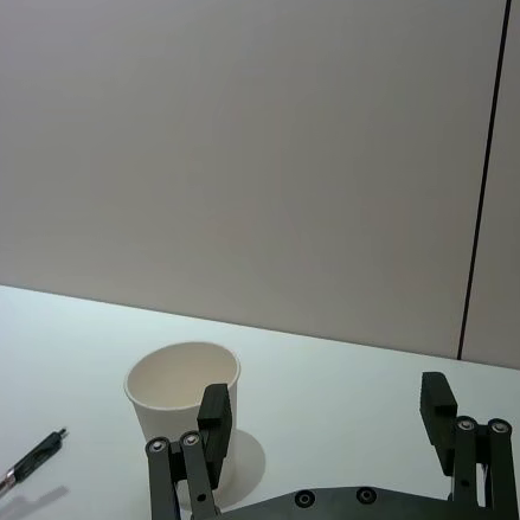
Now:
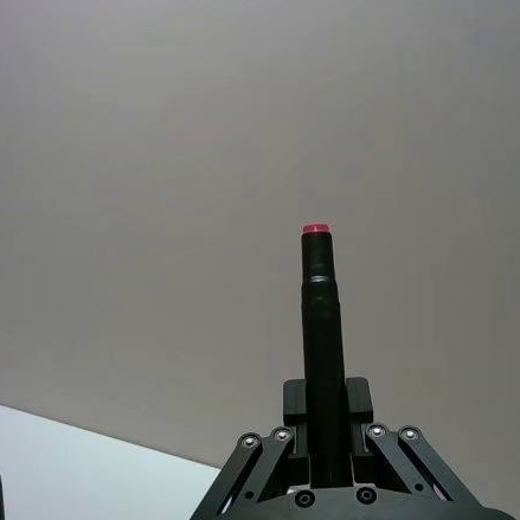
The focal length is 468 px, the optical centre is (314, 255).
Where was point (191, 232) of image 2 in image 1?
[145, 137]
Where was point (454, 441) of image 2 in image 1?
[368, 301]
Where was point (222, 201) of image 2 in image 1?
[168, 109]
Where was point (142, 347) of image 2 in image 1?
[116, 238]
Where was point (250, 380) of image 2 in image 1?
[207, 261]
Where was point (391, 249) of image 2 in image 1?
[311, 147]
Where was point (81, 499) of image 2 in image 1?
[78, 354]
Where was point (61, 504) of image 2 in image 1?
[63, 357]
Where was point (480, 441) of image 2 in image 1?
[387, 300]
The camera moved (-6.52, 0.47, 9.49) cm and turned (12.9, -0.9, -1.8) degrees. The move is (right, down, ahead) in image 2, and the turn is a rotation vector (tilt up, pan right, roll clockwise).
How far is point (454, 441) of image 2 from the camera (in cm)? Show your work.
Same point in image 1: (368, 301)
Lens distortion: small
Without the rotation = (368, 301) rotated by (-12.9, 0.9, 1.8) degrees = (375, 414)
Disparity in x = 375 − 454 = -79 px
Pixels from centre = 375 − 314 = 61 px
Depth = (focal length × move right − pixels from centre × move ahead) ÷ disparity = (468 × (-6.52) − 61 × 9.49) ÷ (-79) = (-3051.36 − 578.89) ÷ (-79) = -3630.25 ÷ (-79) = 46.0 cm
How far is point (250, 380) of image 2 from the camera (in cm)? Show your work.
Same point in image 1: (207, 261)
Lens distortion: small
Without the rotation = (207, 261) rotated by (-12.9, 0.9, 1.8) degrees = (210, 365)
Disparity in x = 210 − 250 = -40 px
Pixels from centre = 210 − 314 = -104 px
Depth = (focal length × move right − pixels from centre × move ahead) ÷ disparity = (468 × (-6.52) − (-104) × 9.49) ÷ (-40) = (-3051.36 − (-986.96)) ÷ (-40) = -2064.4 ÷ (-40) = 51.6 cm
